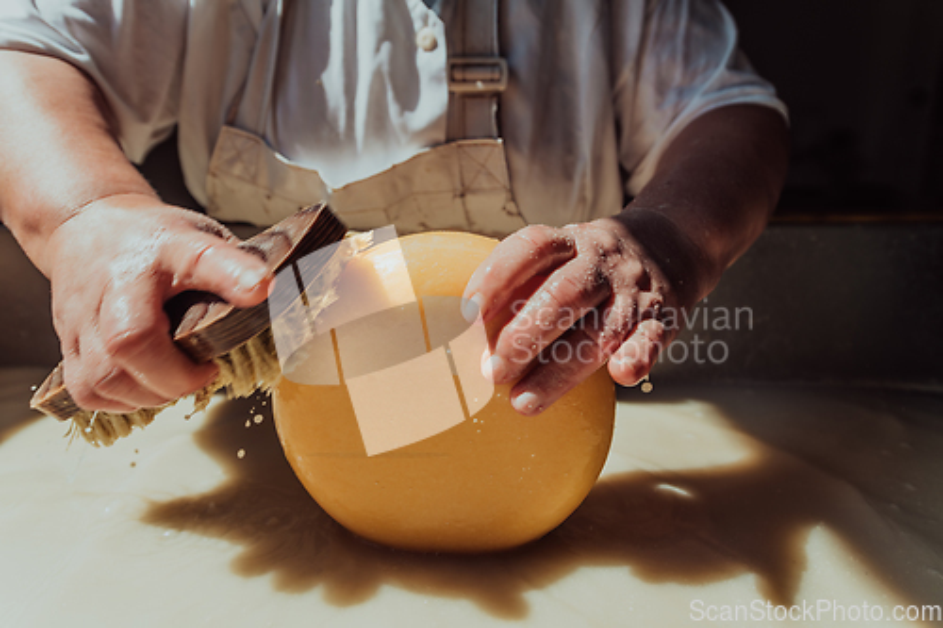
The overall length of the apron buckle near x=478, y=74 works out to 42 millimeters.
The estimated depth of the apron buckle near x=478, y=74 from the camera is 575 millimeters.
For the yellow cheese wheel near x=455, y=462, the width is 179 millimeters.
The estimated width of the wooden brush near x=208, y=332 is 58 millimeters.
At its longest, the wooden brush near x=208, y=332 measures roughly 162 millimeters.
